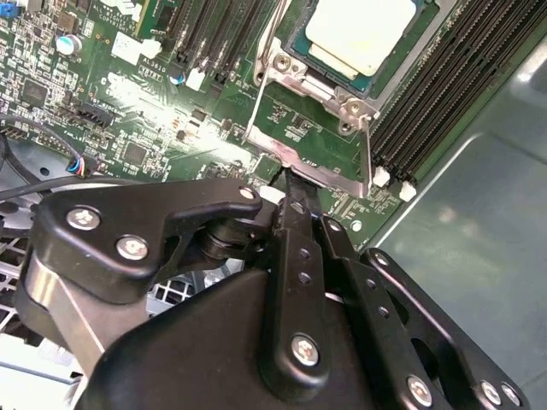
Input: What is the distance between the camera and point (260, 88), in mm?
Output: ~181 mm
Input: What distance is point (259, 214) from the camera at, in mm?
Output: ~122 mm
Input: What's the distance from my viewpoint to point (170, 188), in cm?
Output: ~9.5 cm
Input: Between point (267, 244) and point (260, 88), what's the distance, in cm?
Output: ~10.6 cm
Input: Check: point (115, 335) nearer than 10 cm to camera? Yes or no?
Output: yes
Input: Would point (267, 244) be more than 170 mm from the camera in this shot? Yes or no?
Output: no
